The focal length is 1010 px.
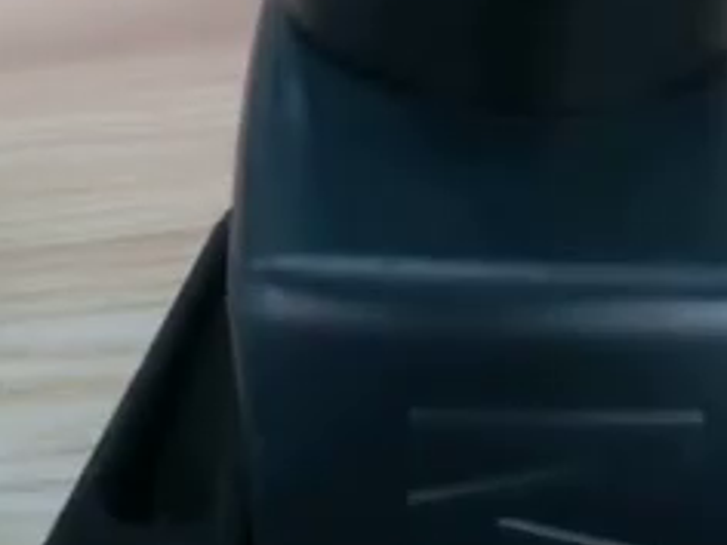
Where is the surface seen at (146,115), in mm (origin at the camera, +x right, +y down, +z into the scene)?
(-58, -42, 268)

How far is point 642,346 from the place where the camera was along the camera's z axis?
5.7 cm

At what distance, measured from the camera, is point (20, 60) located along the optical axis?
303mm

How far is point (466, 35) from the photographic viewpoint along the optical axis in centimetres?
6.3

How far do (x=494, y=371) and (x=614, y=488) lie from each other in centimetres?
1.3

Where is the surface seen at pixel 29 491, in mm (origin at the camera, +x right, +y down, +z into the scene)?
(-60, 40, 182)

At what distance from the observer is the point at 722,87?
6.8 cm

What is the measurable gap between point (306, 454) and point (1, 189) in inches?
8.32

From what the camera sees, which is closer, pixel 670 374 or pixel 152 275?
pixel 670 374

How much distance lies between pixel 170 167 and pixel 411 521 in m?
0.194

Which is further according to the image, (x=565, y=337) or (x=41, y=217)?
(x=41, y=217)

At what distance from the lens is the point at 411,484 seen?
65 mm

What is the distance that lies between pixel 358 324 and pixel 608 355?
0.015m

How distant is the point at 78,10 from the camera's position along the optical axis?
321 millimetres

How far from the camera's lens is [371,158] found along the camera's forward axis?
6.3cm

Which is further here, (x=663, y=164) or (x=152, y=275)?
(x=152, y=275)

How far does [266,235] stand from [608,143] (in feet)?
0.074

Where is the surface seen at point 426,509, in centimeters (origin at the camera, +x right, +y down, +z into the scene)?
(0.4, 1.6, 6.6)

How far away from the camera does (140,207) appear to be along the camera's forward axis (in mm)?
239

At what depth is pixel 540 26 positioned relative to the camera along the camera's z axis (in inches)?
2.42
